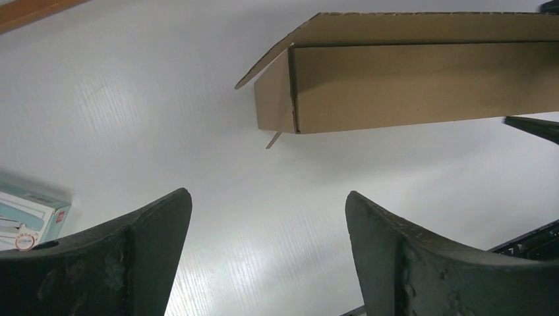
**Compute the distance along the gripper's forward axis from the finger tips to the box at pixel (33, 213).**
59 millimetres.

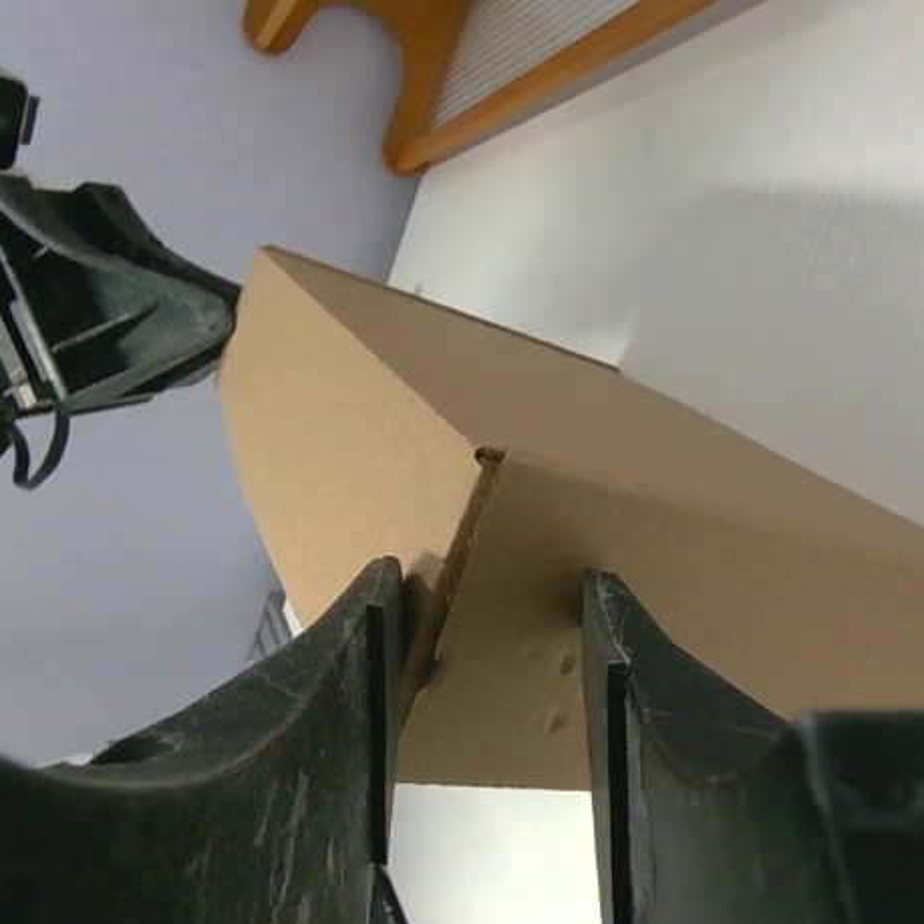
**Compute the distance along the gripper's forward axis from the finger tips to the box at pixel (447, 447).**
13 millimetres.

